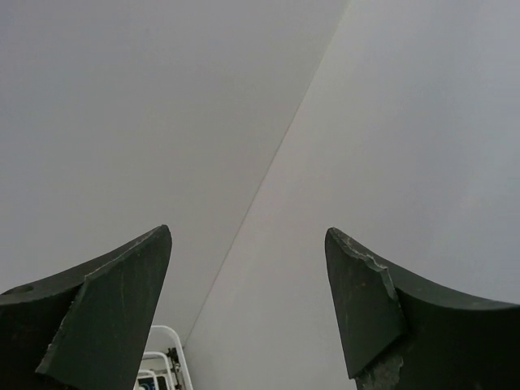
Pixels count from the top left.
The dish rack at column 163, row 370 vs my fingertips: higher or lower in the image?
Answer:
Lower
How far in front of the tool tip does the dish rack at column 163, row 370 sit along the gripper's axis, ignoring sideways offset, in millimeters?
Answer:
Roughly 21 mm
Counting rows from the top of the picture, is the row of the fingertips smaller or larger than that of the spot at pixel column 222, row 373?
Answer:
Smaller
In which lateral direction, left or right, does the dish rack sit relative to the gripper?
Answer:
Left
